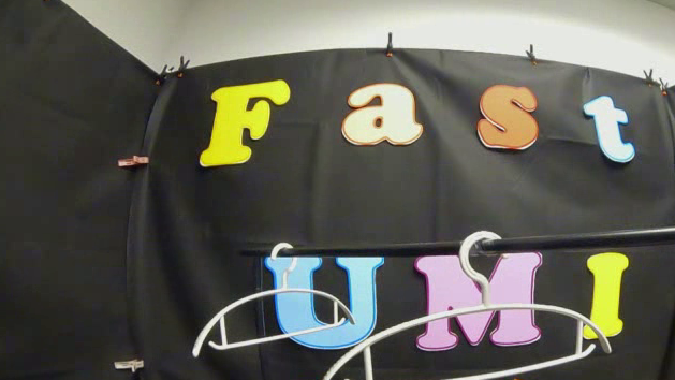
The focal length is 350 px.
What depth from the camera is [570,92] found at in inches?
36.28

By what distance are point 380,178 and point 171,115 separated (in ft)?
2.687

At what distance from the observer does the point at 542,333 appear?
73.1 cm

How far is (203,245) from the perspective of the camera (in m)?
0.998

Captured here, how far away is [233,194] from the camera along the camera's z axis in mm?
1024

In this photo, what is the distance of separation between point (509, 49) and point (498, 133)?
1.431 feet

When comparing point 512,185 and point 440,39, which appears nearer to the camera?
point 512,185

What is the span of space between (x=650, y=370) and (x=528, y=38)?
1465mm

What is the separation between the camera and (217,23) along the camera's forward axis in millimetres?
1485

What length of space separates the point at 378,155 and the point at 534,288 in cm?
62.2

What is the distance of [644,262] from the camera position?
0.714 m

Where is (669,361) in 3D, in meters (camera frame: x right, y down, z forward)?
(1.066, 0.627, 0.582)

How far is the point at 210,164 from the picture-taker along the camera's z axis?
3.485 feet

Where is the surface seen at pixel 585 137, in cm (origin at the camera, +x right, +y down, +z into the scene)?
(76.8, -21.7, 87.4)

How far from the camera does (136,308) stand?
91.5cm

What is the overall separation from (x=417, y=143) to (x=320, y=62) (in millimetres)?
477

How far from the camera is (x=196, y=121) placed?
112.1 centimetres

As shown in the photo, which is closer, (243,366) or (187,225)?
(243,366)

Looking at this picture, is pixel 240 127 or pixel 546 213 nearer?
pixel 546 213

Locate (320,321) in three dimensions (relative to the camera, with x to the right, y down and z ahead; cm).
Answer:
(-6.0, 40.3, 87.8)

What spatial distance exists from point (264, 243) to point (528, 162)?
82.4 centimetres
